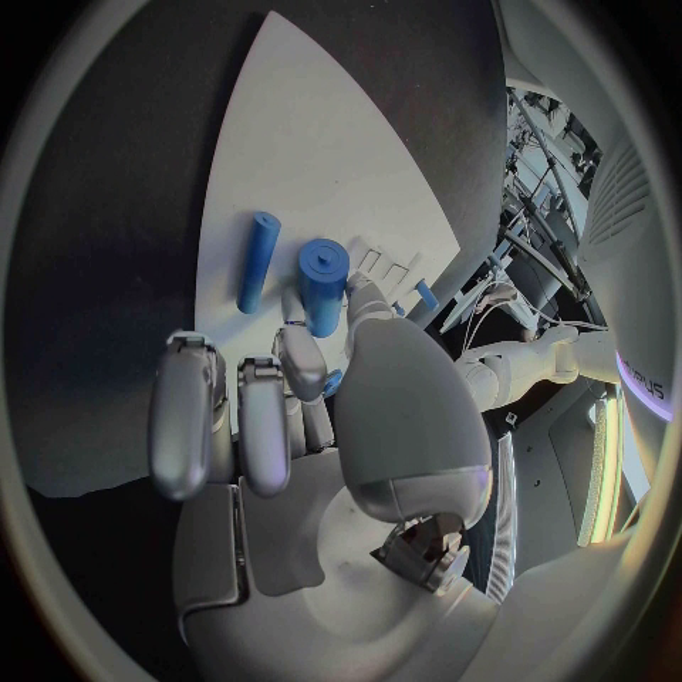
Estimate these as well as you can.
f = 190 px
Question: With point [371, 155] as zero, what's the depth of point [462, 269] in mm?
Answer: about 339 mm

Question: Say the depth of point [489, 398]. Answer in mm.
Answer: about 307 mm

Question: How distant is point [229, 193] from point [246, 245] in mm?
Answer: about 27 mm

Question: Is point [473, 198] more than 100 mm from where the picture was taken? (Y/N)
Answer: Y

Question: I want to know how far point [462, 269] is from point [473, 198]. Answer in mm.
Answer: about 270 mm

Question: I'm trying to tell which is farther from the camera, point [246, 245] or point [229, 193].
Answer: point [246, 245]

Question: Roughly how far is point [374, 148] from point [371, 155] in the actual scene in mm?
Answer: about 4 mm

